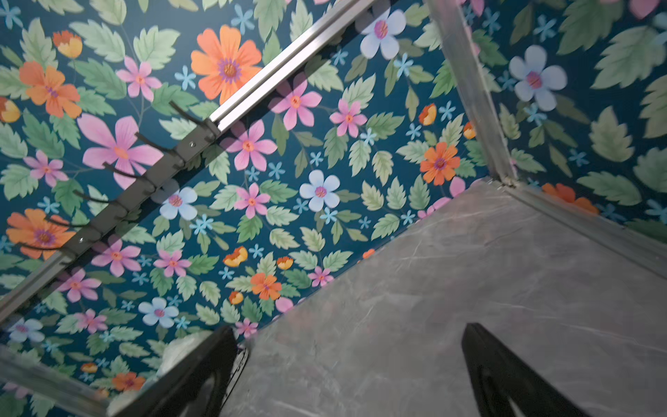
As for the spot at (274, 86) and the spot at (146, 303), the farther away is the spot at (146, 303).
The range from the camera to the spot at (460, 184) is 51 cm.
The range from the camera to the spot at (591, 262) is 28 cm.
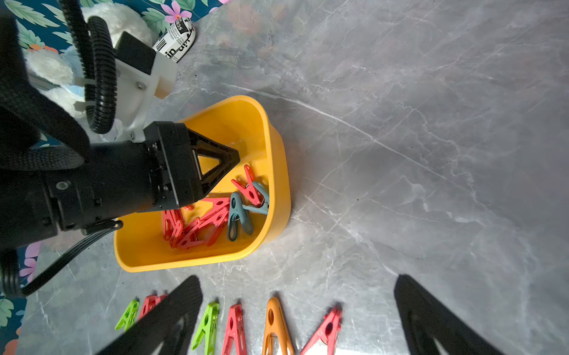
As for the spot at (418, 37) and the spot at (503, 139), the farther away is the spot at (418, 37).
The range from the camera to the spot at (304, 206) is 24 cm.
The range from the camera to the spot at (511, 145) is 17 cm.
